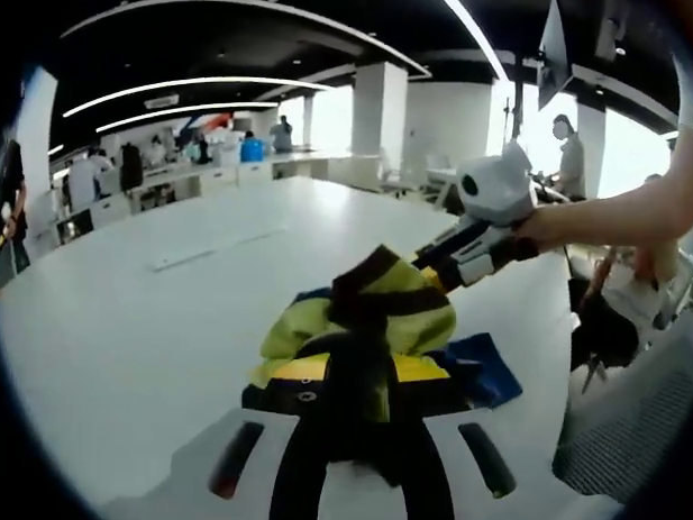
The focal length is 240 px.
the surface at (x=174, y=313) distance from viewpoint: 25cm
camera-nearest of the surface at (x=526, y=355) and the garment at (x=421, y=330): The garment at (x=421, y=330)
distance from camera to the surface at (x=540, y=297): 29cm
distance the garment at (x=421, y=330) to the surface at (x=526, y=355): 16cm
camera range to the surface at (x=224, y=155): 195cm
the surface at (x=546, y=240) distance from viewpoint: 19cm
